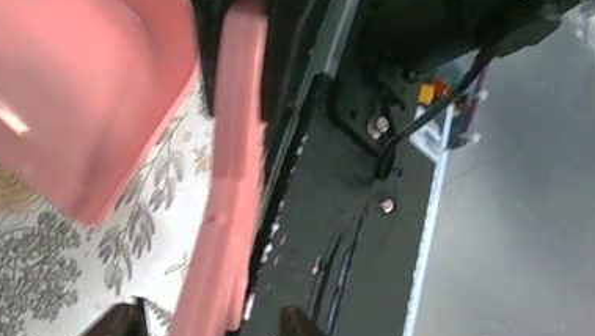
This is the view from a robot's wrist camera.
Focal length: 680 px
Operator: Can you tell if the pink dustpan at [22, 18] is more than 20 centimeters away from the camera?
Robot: Yes
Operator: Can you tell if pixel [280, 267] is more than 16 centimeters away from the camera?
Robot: Yes
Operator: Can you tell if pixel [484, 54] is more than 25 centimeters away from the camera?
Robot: Yes
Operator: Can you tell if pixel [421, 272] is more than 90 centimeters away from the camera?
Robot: No
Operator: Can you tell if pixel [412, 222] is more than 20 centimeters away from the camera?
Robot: Yes
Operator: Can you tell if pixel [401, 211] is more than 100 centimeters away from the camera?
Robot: No
